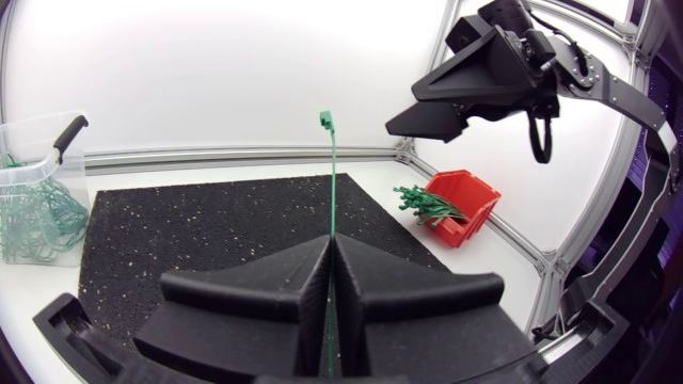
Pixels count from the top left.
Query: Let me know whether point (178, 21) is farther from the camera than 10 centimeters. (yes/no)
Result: yes
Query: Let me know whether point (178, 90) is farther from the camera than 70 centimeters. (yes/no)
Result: no
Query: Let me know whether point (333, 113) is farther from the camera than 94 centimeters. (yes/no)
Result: no
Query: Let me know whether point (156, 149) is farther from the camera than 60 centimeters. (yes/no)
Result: no
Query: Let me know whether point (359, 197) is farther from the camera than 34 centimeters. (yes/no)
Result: yes
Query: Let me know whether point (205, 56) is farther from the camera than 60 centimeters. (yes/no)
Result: no
